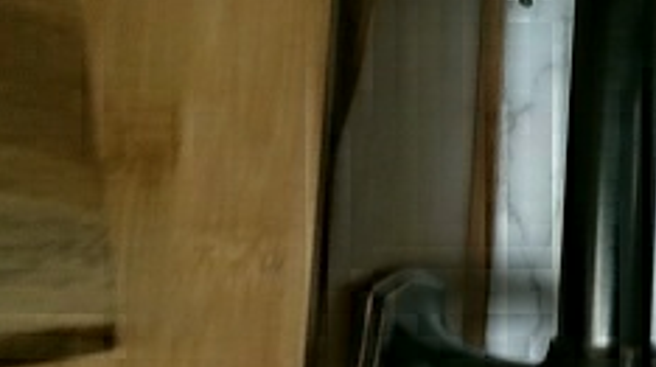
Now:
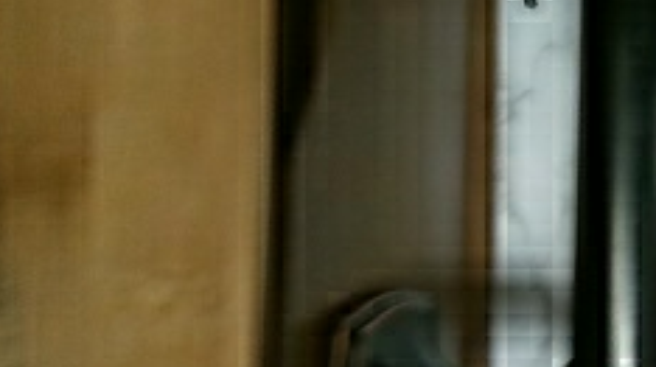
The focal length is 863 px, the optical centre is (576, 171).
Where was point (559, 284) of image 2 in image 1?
[552, 281]
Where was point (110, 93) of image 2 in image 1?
[198, 93]
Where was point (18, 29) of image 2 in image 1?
[123, 37]
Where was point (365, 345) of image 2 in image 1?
[388, 310]
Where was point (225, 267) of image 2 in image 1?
[286, 235]
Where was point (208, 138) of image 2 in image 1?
[277, 132]
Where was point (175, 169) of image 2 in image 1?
[249, 155]
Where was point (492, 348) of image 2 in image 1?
[486, 334]
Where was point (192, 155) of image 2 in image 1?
[263, 145]
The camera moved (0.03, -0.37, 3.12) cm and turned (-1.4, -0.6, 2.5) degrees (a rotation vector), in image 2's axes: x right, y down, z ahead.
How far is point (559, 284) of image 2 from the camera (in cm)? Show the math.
In image 1: (552, 281)
Lens distortion: small
Corrected for the turn = (552, 281) rotated by (1.4, 0.6, -2.5) degrees = (565, 260)
Parallax in y = 260 - 284 = -24 px
Pixels from centre = 260 - 171 = 89 px
Depth = (focal length * move down - pixels from centre * move ahead) / parallax = (863 * (-0.37) - 89 * 3.12) / (-24) = (-319.31 - 277.68) / (-24) = -596.99 / (-24) = 24.9 cm
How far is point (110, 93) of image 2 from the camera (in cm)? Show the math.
In image 1: (198, 93)
Lens distortion: small
Corrected for the turn = (198, 93) rotated by (1.4, 0.6, -2.5) degrees = (204, 88)
Parallax in x = 204 - 110 = 94 px
Pixels from centre = 204 - 576 = -372 px
Depth = (focal length * move right - pixels from centre * move ahead) / parallax = (863 * 0.03 - (-372) * 3.12) / 94 = (25.89 - (-1160.64)) / 94 = 1186.53 / 94 = 12.6 cm
